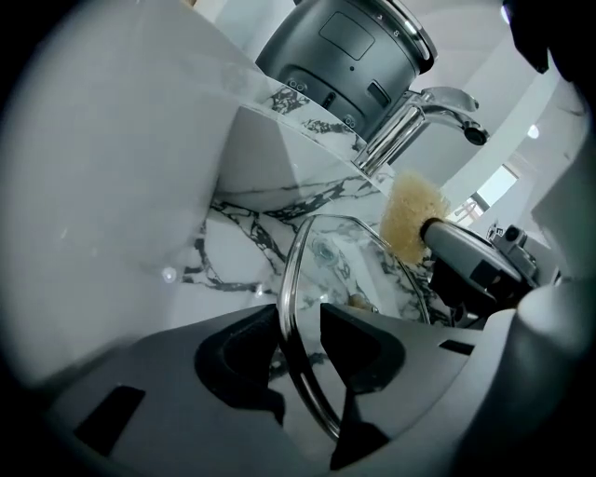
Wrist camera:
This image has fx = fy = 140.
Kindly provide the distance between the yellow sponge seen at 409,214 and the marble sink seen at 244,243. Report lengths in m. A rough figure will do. Close to 0.19 m.
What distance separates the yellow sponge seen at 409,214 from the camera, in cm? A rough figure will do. Estimated at 11 cm.
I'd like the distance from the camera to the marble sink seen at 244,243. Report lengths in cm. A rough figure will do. Roughly 18 cm.
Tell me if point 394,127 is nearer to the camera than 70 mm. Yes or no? No
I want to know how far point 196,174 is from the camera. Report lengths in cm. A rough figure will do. It's 9 cm away.
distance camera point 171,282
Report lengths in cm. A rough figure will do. It's about 9 cm away.
